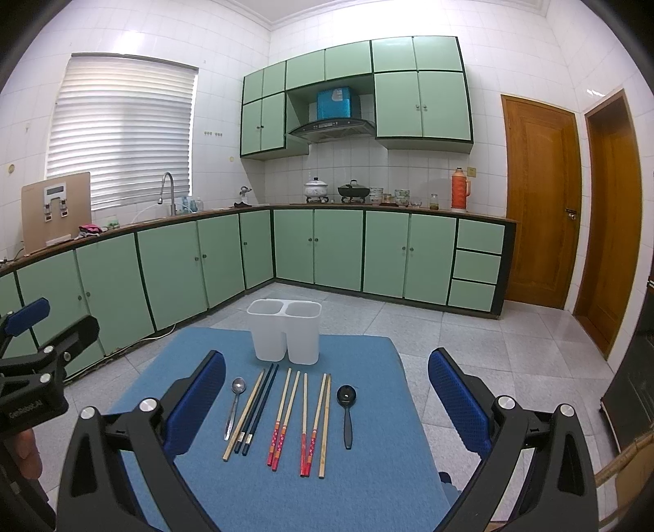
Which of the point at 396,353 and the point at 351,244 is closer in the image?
the point at 396,353

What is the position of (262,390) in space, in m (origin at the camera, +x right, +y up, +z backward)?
(-0.124, -0.214, -0.436)

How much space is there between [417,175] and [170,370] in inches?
94.25

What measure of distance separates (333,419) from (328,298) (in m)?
1.802

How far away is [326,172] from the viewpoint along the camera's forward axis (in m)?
2.552

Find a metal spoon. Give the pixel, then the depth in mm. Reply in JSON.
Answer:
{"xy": [234, 403], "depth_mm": 397}

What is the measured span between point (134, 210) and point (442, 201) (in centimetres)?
271.4

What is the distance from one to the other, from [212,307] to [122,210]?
111.4 centimetres

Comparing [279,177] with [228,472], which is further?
[279,177]

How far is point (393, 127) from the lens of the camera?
5.589 ft

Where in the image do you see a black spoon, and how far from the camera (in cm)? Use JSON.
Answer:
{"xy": [346, 409], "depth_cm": 39.2}

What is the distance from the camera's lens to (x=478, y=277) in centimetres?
166.1

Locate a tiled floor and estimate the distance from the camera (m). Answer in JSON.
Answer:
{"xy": [470, 336], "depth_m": 1.492}

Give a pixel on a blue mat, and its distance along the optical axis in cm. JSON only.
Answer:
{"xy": [368, 483], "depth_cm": 25.5}

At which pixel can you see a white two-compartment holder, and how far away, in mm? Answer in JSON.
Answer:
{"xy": [285, 330], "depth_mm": 504}

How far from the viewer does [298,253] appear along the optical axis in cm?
236.2

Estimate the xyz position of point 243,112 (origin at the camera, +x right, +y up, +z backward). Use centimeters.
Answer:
(-95.5, 187.4, -227.6)

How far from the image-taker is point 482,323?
1.641m

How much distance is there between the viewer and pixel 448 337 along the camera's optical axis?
1514mm

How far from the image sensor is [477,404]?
2.76 inches

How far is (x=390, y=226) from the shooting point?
187.9 centimetres

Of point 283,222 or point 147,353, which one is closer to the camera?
point 147,353
